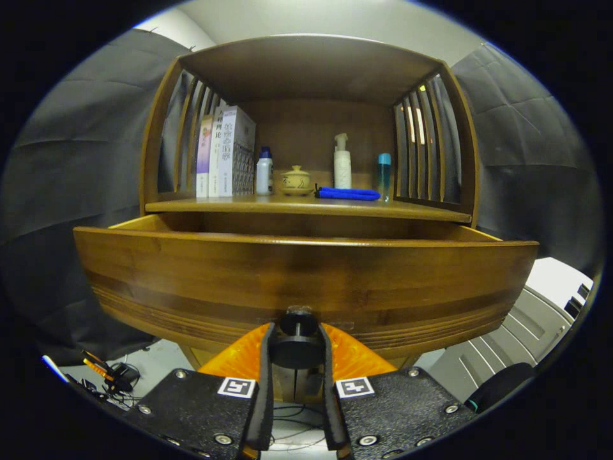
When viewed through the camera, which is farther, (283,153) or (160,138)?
(283,153)

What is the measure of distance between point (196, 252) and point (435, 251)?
0.173 m

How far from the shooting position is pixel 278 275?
137mm

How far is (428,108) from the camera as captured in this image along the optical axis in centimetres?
33.9

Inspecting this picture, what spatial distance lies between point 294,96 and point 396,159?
15.07 inches

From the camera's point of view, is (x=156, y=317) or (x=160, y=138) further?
(x=160, y=138)

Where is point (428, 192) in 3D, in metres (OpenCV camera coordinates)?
(0.266, -0.095, 0.393)

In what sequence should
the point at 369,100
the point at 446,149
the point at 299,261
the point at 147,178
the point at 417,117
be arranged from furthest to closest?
the point at 369,100 → the point at 417,117 → the point at 446,149 → the point at 147,178 → the point at 299,261

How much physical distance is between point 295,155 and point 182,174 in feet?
1.077

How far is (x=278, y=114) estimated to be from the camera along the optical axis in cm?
54.7

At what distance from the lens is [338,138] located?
0.499m

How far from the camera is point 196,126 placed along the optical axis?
386 millimetres

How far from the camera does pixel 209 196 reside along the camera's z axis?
1.475ft

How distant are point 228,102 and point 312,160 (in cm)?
36.7

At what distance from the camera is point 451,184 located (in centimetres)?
32.4

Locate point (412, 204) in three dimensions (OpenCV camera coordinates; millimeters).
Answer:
(236, -66, 422)

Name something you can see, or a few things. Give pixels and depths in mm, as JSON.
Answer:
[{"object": "partly open drawer", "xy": [303, 282], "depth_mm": 138}]

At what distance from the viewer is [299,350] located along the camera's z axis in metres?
0.105
